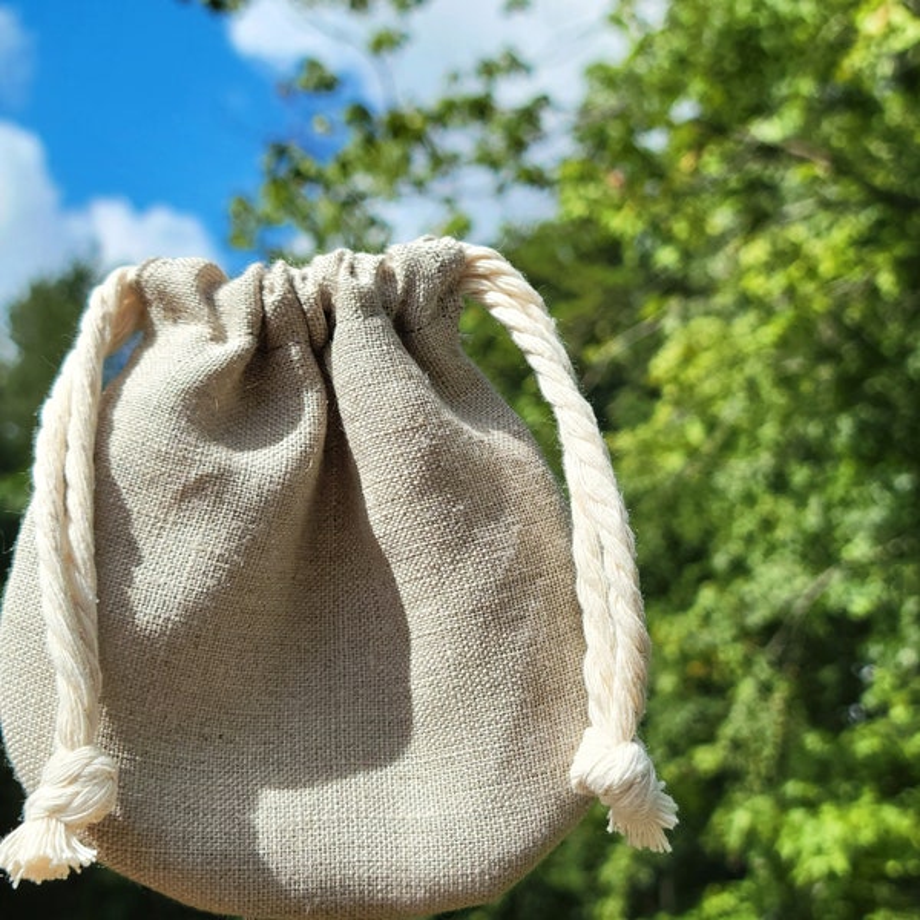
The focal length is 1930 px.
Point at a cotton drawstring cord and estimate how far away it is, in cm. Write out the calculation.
Position in the image: (594, 566)
Edge pixels: (497, 253), (653, 847)
Apparent size = sqrt((653 - 497)^2 + (847 - 253)^2) = 614 px
Actual size: about 9.4 cm
Distance = focal length * actual size / apparent size = 1930 * 9.4 / 614 = 29.5 cm
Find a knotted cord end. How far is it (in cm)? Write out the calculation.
Position in the image: (624, 788)
Edge pixels: (584, 732), (669, 850)
Apparent size = sqrt((669 - 584)^2 + (850 - 732)^2) = 145 px
Actual size: about 2.2 cm
Distance = focal length * actual size / apparent size = 1930 * 2.2 / 145 = 29.3 cm
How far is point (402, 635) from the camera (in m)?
0.31
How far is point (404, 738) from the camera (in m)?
0.30
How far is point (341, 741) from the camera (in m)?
0.30
